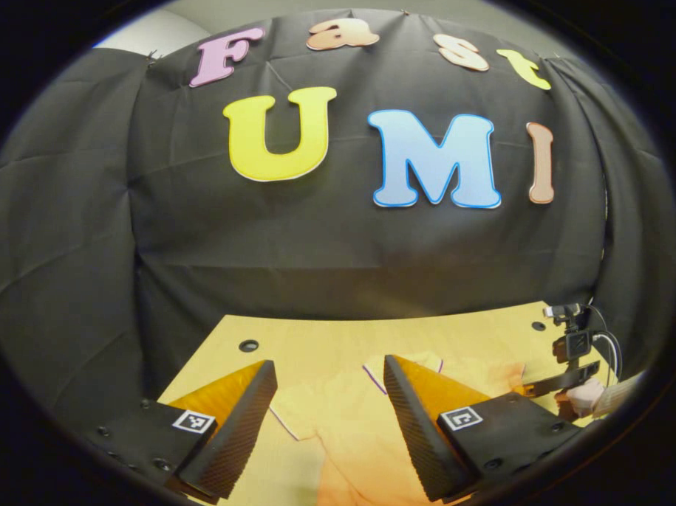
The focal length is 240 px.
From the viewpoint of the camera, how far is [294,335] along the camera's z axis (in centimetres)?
62.6

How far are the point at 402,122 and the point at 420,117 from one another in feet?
0.216

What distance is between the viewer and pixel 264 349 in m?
0.558

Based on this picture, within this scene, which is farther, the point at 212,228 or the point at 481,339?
the point at 212,228

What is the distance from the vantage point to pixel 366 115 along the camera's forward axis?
58.3 centimetres

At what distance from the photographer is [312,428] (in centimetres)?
31.9

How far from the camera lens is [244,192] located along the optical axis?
0.653 m

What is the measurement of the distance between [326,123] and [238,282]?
620 millimetres

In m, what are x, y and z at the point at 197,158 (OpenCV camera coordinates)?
(-0.463, -0.362, 0.626)

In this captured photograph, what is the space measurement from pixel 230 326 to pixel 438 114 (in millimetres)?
977

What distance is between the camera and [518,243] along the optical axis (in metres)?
0.652

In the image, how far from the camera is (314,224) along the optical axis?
0.668m

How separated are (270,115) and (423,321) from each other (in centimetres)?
87.9

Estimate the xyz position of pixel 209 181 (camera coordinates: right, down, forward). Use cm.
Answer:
(-40.8, -26.1, 64.3)

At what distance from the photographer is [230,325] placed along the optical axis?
0.650m

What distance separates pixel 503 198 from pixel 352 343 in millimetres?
691

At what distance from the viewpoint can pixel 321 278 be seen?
2.291 feet

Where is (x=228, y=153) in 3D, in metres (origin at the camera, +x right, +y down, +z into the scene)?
(-0.341, -0.358, 0.627)

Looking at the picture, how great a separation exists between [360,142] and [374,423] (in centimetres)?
77.2
